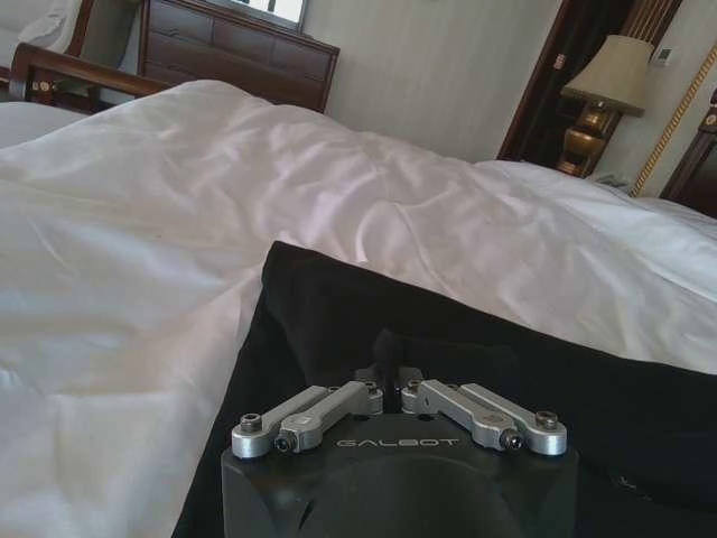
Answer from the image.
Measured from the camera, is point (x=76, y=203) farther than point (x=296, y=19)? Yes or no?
no
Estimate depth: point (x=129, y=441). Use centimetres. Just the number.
21.3
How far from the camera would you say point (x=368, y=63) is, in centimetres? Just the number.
326.0
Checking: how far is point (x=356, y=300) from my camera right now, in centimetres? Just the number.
34.0
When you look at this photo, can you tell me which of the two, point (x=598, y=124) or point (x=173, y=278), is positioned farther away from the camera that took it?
point (x=598, y=124)
